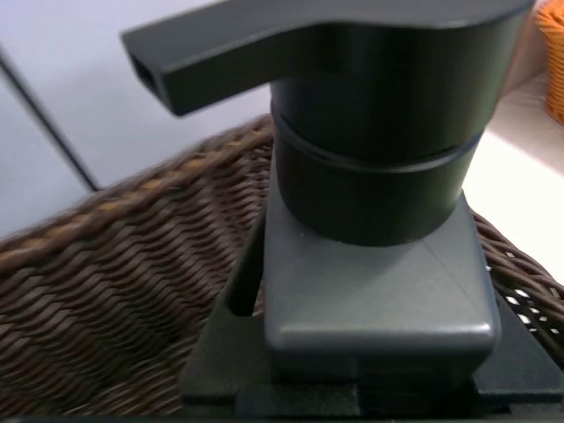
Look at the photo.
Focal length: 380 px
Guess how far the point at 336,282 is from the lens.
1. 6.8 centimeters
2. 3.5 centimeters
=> 1.
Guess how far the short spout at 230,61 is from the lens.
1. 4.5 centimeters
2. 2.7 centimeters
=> 1.
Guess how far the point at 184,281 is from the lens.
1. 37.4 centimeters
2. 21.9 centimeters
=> 2.
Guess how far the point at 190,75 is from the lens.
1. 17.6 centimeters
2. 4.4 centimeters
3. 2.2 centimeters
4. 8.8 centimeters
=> 2.
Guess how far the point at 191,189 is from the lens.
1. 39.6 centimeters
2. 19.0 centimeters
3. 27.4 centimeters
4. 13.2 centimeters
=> 2.
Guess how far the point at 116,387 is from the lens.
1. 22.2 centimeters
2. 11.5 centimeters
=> 1.
